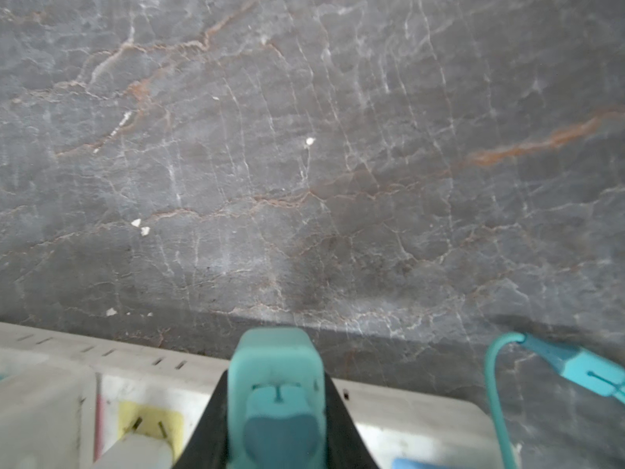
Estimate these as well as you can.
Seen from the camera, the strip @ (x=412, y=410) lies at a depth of 121 millimetres.
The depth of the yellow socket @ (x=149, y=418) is 112 millimetres.
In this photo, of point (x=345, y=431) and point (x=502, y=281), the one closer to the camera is point (x=345, y=431).
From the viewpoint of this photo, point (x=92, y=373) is 111 millimetres away.
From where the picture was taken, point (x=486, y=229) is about 135 millimetres away.
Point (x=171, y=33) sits 137 millimetres from the camera.
